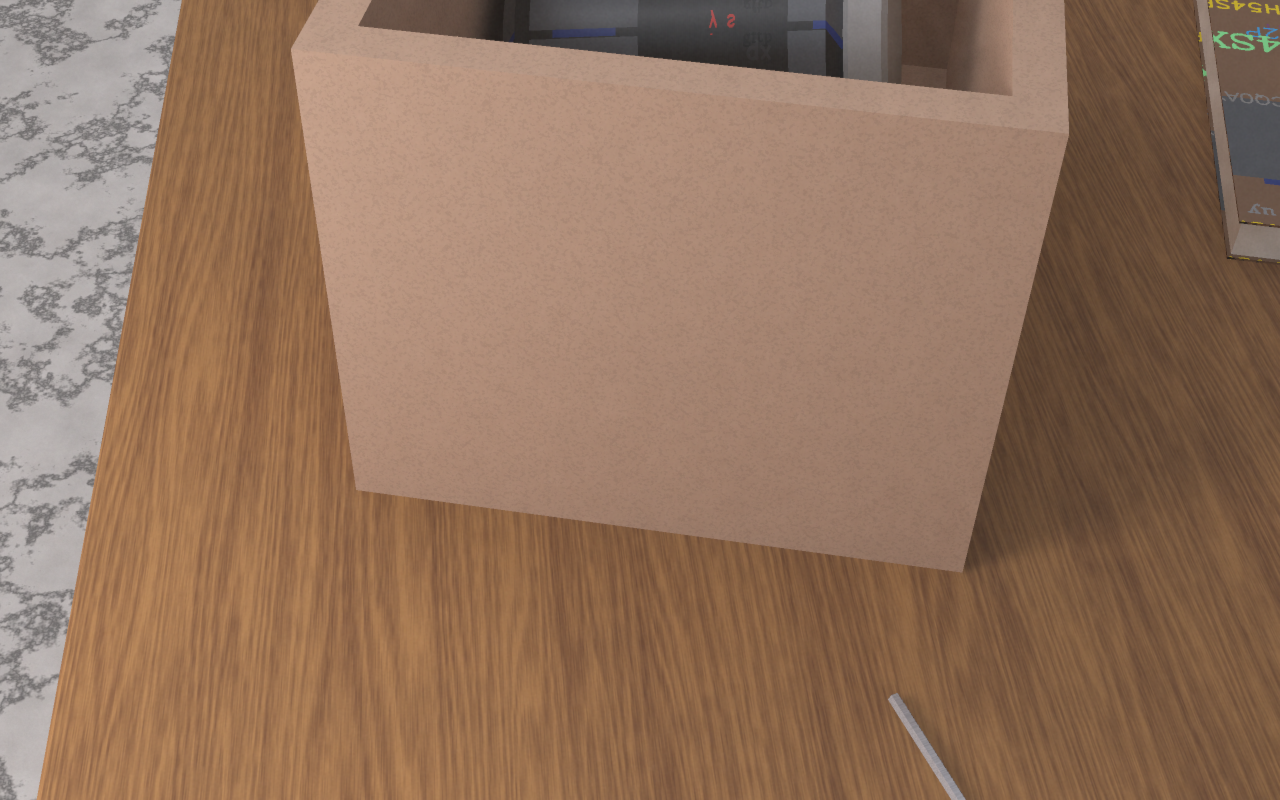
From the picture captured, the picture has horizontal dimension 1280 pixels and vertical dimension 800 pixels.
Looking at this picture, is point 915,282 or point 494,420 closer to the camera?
point 915,282

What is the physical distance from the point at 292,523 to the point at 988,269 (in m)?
0.24

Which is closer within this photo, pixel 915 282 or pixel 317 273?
pixel 915 282

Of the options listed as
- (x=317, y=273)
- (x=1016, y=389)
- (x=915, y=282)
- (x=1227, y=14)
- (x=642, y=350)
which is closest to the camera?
(x=915, y=282)

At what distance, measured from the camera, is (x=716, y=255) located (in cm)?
45.7

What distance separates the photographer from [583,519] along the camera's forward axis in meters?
0.54

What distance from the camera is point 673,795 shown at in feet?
1.54

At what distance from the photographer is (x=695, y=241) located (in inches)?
17.89

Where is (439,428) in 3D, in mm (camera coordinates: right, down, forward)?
(-63, 9, 524)

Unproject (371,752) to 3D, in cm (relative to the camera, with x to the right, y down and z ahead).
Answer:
(-7.7, 10.2, 47.8)

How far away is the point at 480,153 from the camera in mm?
445

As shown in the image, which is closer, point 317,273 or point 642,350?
point 642,350

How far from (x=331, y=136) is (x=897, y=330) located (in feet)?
0.54

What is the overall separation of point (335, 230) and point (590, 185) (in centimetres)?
7.8

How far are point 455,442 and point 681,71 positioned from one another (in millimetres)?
156

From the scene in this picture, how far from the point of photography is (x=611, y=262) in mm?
465

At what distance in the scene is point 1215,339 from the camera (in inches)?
24.12

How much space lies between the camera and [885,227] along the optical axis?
44.1 centimetres

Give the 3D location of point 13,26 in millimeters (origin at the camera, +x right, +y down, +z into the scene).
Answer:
(-707, -422, 1874)

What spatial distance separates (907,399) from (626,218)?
0.327 feet

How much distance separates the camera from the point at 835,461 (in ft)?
1.66

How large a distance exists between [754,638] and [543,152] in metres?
0.17

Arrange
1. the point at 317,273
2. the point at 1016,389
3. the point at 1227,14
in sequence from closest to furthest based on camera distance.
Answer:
the point at 1016,389 < the point at 317,273 < the point at 1227,14
